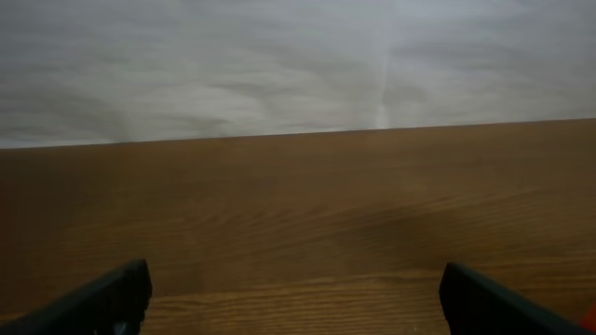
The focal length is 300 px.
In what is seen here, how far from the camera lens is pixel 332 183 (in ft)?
1.557

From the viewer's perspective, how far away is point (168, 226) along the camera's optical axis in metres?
0.390

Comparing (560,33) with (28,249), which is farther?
(560,33)

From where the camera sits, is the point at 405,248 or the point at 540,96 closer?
the point at 405,248

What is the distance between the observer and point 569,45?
62.2 cm

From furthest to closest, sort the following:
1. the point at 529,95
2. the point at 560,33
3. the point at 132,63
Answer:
the point at 529,95
the point at 560,33
the point at 132,63

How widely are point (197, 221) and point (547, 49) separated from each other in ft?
2.498

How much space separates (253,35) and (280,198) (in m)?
0.310

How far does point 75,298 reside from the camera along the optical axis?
71 millimetres

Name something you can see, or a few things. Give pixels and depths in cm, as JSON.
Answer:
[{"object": "pale wall", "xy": [298, 65], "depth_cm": 58.6}]

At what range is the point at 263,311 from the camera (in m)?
0.282

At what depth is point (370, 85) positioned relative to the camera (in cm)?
61.9

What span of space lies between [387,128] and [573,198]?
1.100ft

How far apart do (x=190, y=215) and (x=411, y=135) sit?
18.65 inches

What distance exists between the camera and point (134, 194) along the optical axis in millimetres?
457

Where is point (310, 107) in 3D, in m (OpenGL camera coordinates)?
(0.040, 0.127, -0.630)

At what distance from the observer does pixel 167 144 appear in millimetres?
613

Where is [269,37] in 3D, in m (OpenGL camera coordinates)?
(-0.040, 0.241, -0.555)
